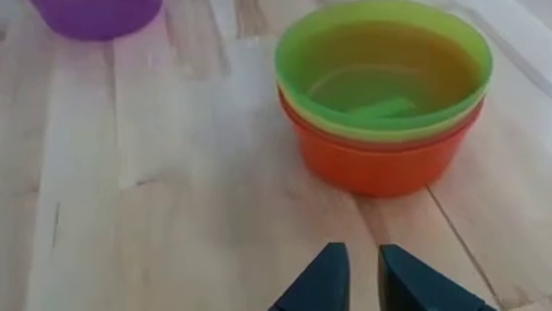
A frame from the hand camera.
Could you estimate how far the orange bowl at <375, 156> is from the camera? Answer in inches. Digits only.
9.7
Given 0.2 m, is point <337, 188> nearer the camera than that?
nope
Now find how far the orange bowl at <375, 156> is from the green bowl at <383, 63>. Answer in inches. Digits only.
3.1
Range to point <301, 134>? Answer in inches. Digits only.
10.2
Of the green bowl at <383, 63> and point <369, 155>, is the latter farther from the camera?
nope
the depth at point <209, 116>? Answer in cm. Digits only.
34.7
